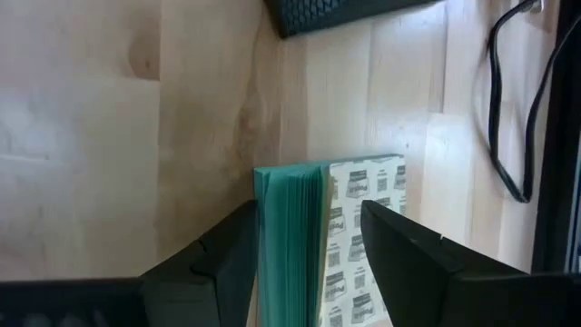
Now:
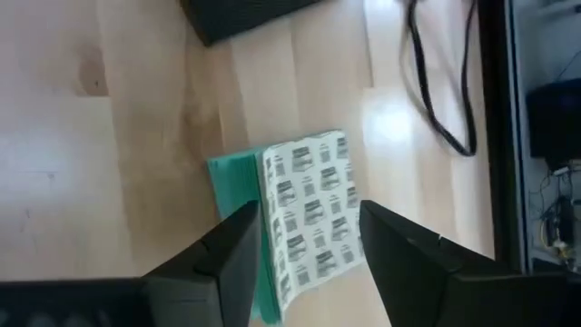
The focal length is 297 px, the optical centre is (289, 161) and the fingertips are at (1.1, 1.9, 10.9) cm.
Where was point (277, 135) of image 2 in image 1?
[337, 153]
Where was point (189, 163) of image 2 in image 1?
[238, 175]
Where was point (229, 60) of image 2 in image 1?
[301, 59]
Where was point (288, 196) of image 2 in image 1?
[336, 225]
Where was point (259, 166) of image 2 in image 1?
[312, 186]
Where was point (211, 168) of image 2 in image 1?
[260, 181]
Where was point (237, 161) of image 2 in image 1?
[290, 176]
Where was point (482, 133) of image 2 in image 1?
[538, 180]
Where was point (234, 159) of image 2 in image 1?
[287, 173]
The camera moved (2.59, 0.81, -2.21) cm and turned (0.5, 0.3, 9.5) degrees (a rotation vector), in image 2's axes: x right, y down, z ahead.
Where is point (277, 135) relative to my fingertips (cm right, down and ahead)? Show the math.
In image 1: (337, 153)
Lens distortion: small
With the camera's turn undone = (337, 153) rotated by (-0.5, -0.3, -9.5) degrees = (334, 148)
Shift in x = 334 - 277 = 57 px
Pixels from centre = 334 - 289 = 45 px
Depth = (focal length * move right - pixels from centre * move ahead) / shift = (297 * 2.59 - 45 * (-2.21)) / 57 = (769.23 - (-99.45)) / 57 = 868.68 / 57 = 15.2 cm
Right of the camera = (x - centre x) * depth / focal length = (277 - 289) * 15.2 / 297 = -0.6 cm
Down from the camera = (y - centre y) * depth / focal length = (135 - 161) * 15.2 / 297 = -1.3 cm
Offset = (right, down, depth) - fingertips = (-0.6, -1.3, 15.2) - (1.1, 1.9, 10.9) = (-1.7, -3.2, 4.3) cm
Between the fingers? no
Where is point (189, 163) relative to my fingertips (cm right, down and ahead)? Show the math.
In image 1: (238, 175)
Lens distortion: small
With the camera's turn undone = (238, 175) rotated by (-0.5, -0.3, -9.5) degrees = (240, 186)
Shift in x = 240 - 189 = 51 px
Pixels from centre = 240 - 289 = -49 px
Depth = (focal length * move right - pixels from centre * move ahead) / shift = (297 * 2.59 - (-49) * (-2.21)) / 51 = (769.23 - 108.29) / 51 = 660.94 / 51 = 13.0 cm
Right of the camera = (x - centre x) * depth / focal length = (189 - 289) * 13.0 / 297 = -4.4 cm
Down from the camera = (y - centre y) * depth / focal length = (163 - 161) * 13.0 / 297 = 0.1 cm
Offset = (right, down, depth) - fingertips = (-4.4, 0.1, 13.0) - (1.1, 1.9, 10.9) = (-5.5, -1.8, 2.1) cm
Between the fingers? no
